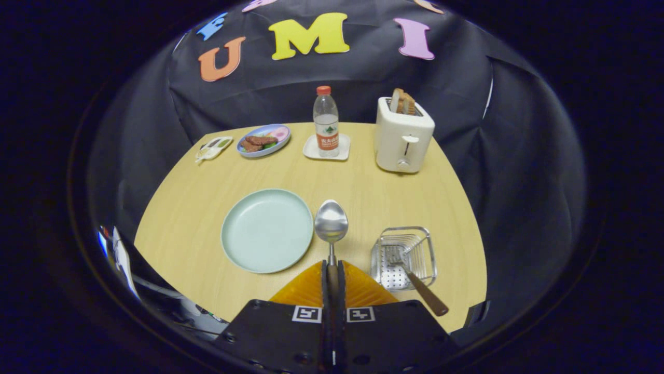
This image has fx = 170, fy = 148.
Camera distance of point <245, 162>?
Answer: 19.4 inches
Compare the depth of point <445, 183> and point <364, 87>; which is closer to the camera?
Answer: Point <445, 183>
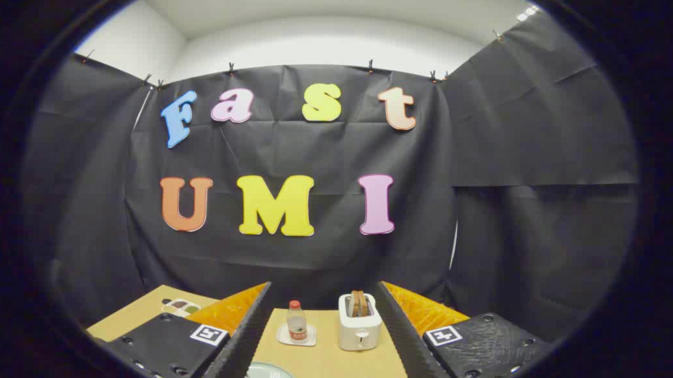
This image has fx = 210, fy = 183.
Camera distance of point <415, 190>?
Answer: 36.7 inches
